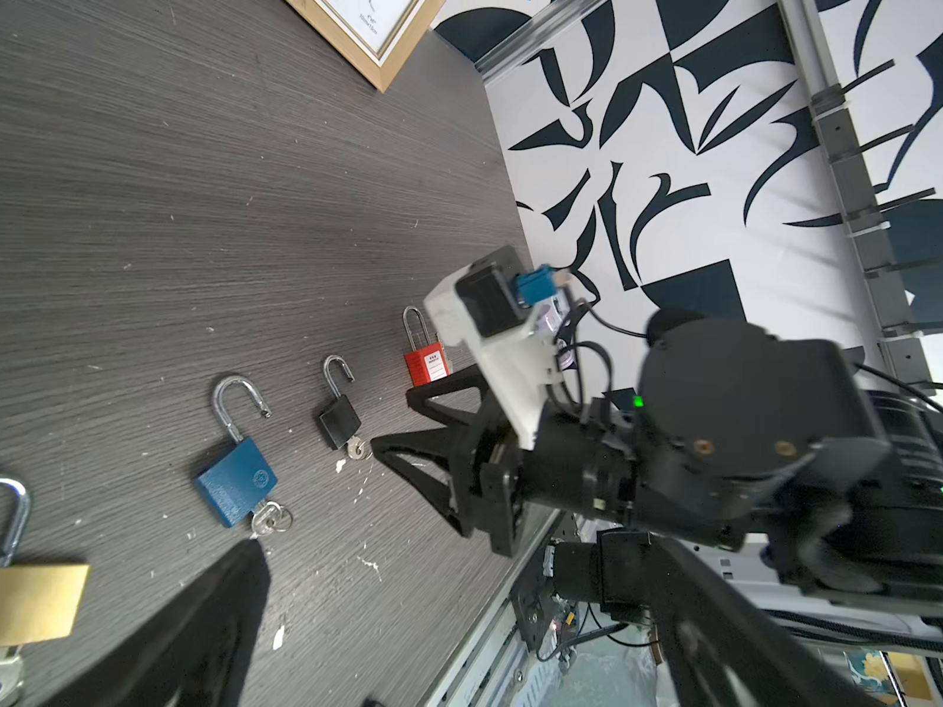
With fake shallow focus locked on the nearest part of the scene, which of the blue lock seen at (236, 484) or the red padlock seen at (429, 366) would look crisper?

The blue lock

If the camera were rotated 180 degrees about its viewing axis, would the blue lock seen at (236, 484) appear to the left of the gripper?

No

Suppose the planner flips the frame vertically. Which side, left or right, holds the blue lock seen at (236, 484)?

Left

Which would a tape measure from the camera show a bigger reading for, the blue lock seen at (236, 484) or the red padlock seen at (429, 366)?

The red padlock

